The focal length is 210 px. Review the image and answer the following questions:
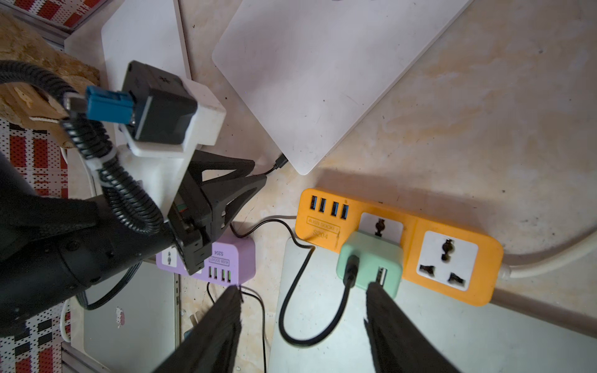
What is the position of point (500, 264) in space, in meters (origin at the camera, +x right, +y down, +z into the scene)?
(0.139, 0.052, 0.144)

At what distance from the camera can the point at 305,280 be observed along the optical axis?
226mm

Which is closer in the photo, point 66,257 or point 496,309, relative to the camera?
point 66,257

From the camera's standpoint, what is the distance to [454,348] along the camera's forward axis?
16.9cm

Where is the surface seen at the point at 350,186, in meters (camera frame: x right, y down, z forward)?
(0.053, 0.003, 0.220)

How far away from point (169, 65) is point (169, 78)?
0.881 feet

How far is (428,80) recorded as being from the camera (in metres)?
0.190

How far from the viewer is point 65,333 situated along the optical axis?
0.503m

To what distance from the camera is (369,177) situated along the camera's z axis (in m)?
0.211

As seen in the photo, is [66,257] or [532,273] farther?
[532,273]

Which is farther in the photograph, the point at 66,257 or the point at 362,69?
the point at 362,69

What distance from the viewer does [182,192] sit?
0.549 ft

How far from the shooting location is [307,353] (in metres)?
0.224

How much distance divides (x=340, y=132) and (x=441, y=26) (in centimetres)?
11.2

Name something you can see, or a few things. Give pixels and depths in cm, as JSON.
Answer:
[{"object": "green adapter", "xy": [371, 264], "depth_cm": 13.7}, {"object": "orange power strip", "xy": [452, 259], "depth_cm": 15.6}]

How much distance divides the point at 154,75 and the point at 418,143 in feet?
0.674

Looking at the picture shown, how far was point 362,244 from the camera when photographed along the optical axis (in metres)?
0.150

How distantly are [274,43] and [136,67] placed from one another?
17.4 cm
